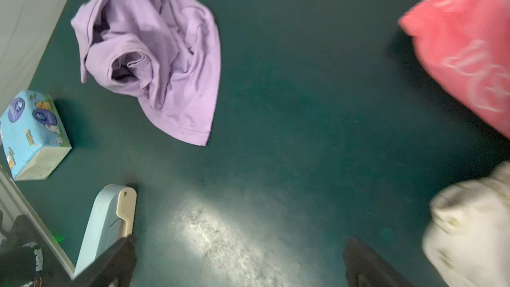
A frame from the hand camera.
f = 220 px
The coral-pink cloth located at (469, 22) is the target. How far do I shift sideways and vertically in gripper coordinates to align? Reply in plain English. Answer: It's 23.2 cm right and 7.9 cm up.
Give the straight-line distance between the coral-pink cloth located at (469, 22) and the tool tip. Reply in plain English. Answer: About 29.3 cm.
